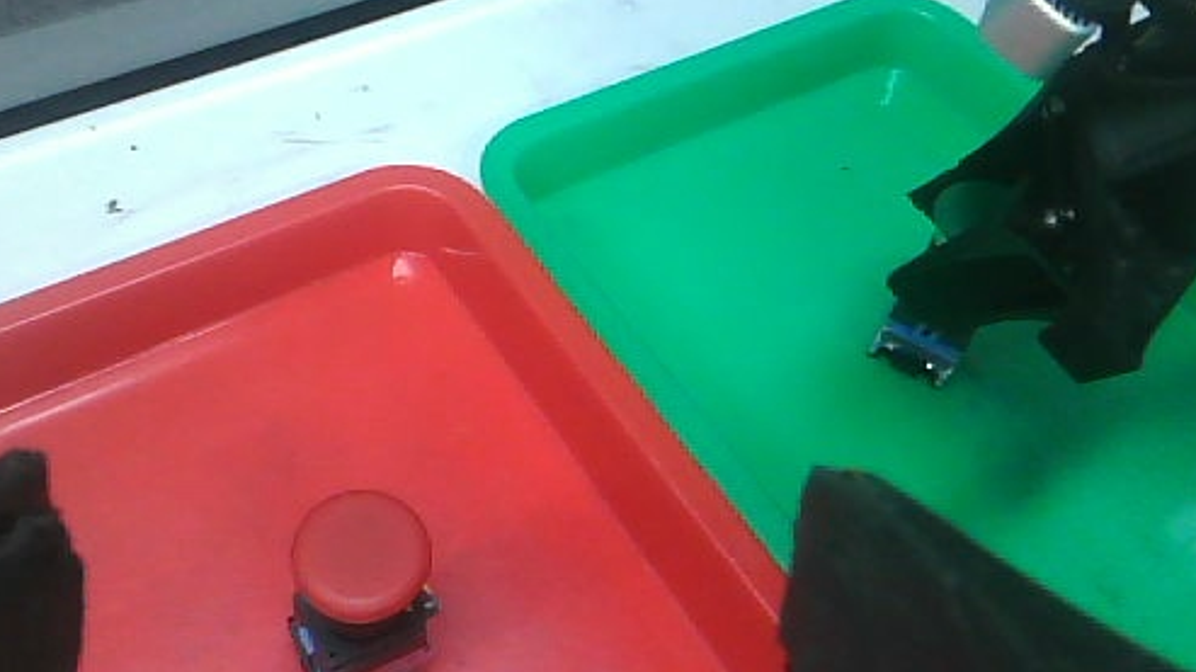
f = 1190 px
Operator: narrower than 0.021 m, the red button @ (362,549)? (Y/N)
Robot: N
